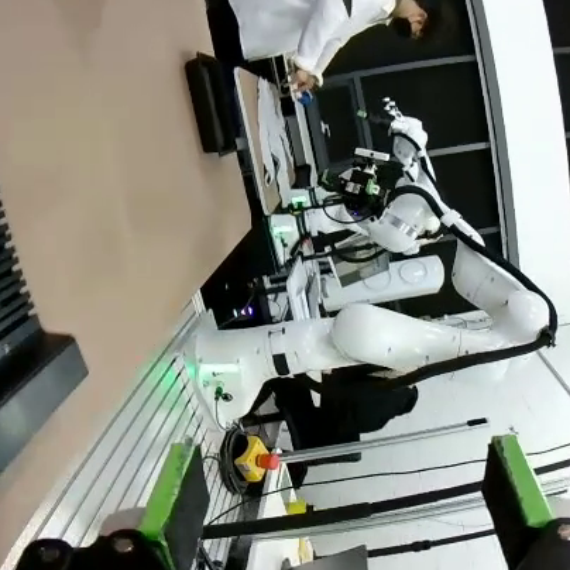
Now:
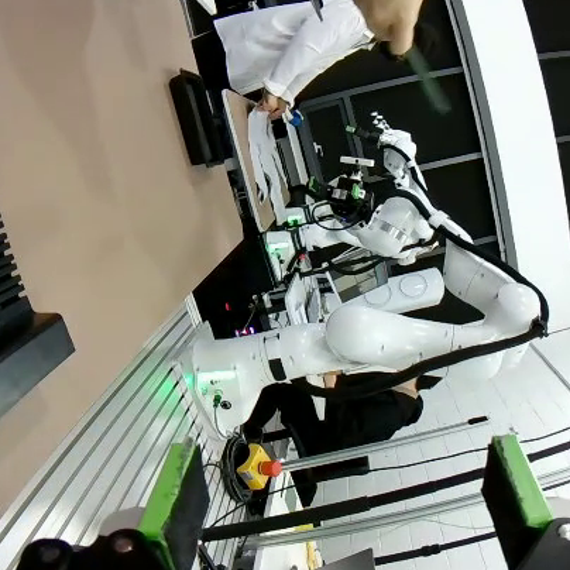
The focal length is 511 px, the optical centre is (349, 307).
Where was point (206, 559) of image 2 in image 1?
[202, 554]
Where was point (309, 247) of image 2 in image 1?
[314, 232]
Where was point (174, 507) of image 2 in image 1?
on the gripper
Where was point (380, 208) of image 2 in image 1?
[392, 203]
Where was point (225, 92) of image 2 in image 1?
[237, 70]
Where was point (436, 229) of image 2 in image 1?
[448, 227]
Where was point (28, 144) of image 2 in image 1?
[39, 141]
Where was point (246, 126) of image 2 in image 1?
[256, 106]
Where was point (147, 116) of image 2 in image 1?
[162, 103]
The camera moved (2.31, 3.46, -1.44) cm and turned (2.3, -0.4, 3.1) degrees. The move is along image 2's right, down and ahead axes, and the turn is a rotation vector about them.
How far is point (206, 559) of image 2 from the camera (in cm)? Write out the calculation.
Same point in image 1: (202, 554)
Lens distortion: too large to triangulate
Depth ≈ 73.9 cm
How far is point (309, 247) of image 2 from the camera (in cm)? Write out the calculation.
Same point in image 1: (314, 232)
Lens distortion: small
Corrected for the turn = (314, 232) rotated by (-2.3, 0.4, -3.1) degrees = (314, 255)
Parallax in y = 255 − 247 = 8 px, too small to triangulate
Depth ≈ 214.2 cm
